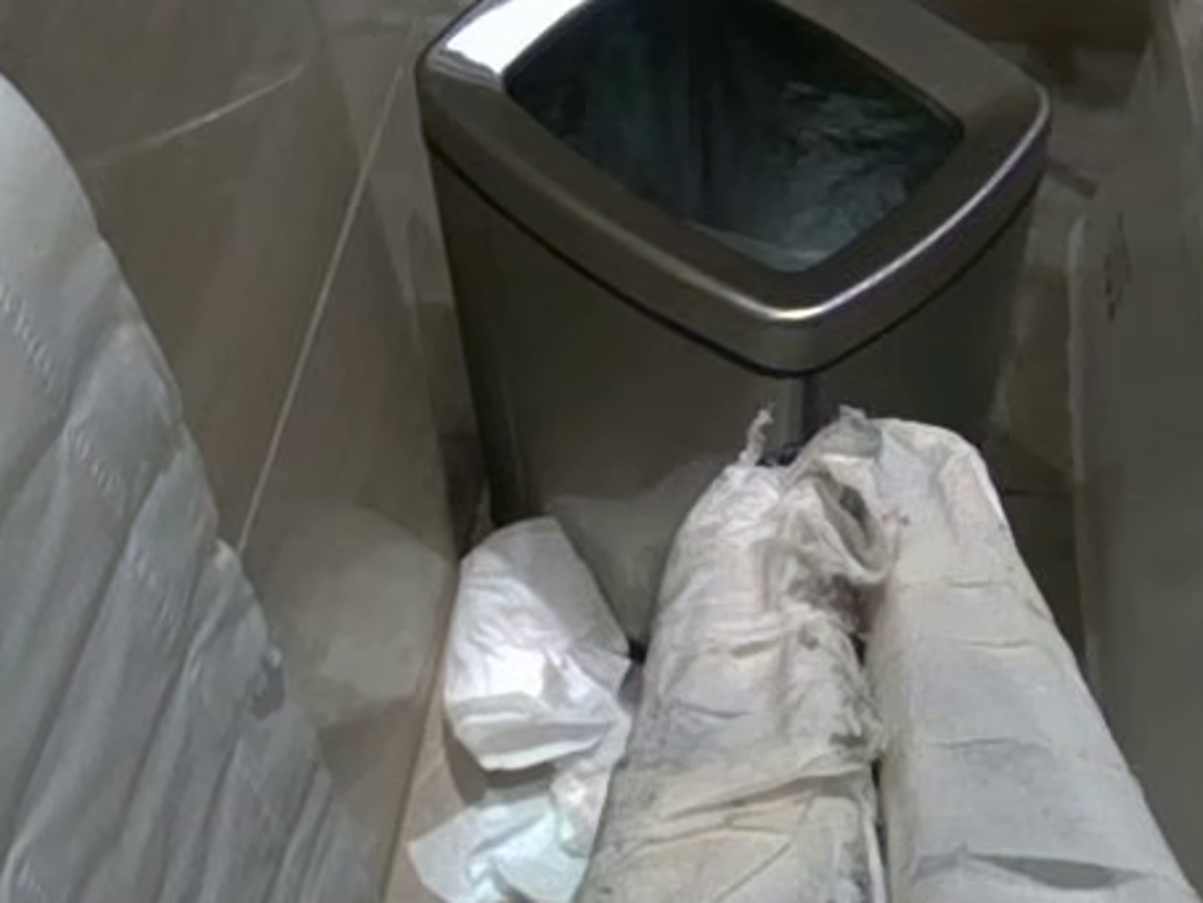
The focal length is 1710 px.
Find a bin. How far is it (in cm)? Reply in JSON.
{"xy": [735, 146], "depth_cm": 78.0}
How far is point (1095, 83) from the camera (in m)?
1.13
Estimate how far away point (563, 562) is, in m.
0.87
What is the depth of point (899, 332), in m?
0.65
